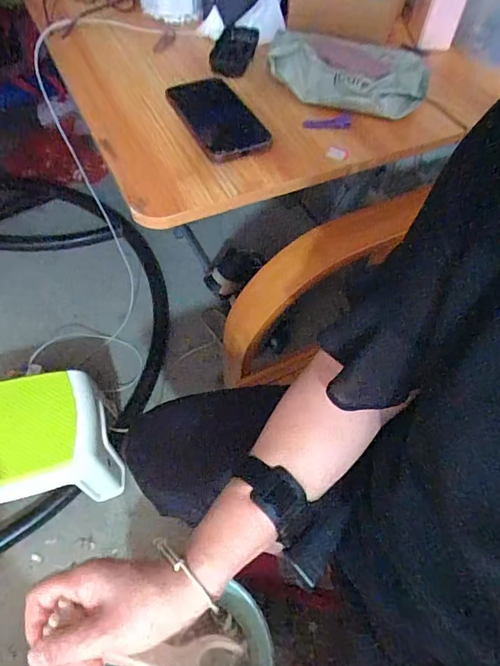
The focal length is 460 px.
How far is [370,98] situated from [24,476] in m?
0.783

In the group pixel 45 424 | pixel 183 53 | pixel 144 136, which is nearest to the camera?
pixel 144 136

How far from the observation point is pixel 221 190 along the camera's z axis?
18.91 inches

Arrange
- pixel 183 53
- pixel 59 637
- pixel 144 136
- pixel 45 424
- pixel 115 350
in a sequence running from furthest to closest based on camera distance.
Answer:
pixel 115 350 > pixel 45 424 > pixel 183 53 > pixel 144 136 > pixel 59 637

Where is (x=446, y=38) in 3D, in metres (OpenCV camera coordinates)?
(0.295, -0.441, 0.683)

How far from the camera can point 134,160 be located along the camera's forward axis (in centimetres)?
51.2

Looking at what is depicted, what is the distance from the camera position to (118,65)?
0.642m

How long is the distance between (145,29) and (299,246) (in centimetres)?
41.8

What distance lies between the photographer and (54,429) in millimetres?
836

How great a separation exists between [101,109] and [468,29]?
0.549m

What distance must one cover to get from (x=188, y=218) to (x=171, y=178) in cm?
5.2

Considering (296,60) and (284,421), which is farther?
(296,60)

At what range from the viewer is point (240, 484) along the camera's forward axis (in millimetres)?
368

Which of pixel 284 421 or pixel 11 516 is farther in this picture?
pixel 11 516

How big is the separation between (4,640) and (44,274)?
909mm

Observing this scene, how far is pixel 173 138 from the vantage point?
0.540 meters

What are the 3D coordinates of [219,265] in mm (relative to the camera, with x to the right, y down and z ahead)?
(-80, -175, 1186)

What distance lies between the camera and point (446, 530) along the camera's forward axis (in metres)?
0.366

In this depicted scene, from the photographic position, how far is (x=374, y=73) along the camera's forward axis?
0.580m

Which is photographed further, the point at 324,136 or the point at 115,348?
the point at 115,348

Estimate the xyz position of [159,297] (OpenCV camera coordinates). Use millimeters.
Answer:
(-235, -93, 1184)

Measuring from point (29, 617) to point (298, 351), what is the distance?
0.485 meters

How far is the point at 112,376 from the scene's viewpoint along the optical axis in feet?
3.696
